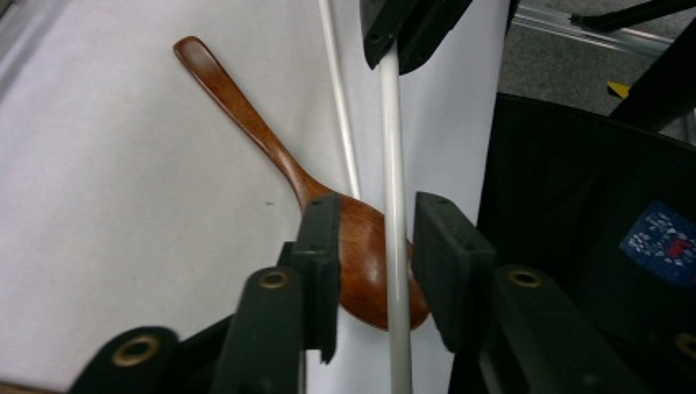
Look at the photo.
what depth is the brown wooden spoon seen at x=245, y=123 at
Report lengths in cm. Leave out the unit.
17

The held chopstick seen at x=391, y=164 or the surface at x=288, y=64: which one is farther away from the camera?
surface at x=288, y=64

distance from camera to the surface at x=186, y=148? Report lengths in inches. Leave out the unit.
7

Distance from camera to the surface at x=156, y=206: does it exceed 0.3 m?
no

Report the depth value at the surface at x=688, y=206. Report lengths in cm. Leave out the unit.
21

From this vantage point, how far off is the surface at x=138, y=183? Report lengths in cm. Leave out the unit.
17

